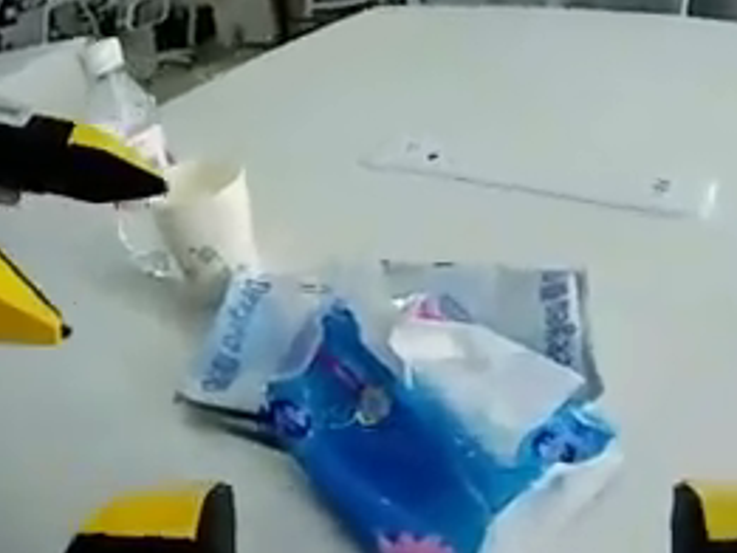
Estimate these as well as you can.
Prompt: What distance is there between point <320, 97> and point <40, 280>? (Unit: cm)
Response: 41.7 cm.

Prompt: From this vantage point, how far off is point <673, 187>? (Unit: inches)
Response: 16.4 in.

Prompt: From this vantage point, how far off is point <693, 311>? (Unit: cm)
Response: 31.0 cm.

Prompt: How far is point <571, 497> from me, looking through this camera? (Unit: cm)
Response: 23.9 cm.

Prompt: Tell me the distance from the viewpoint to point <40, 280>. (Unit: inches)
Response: 19.4 in.

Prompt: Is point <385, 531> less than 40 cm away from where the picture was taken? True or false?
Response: True.

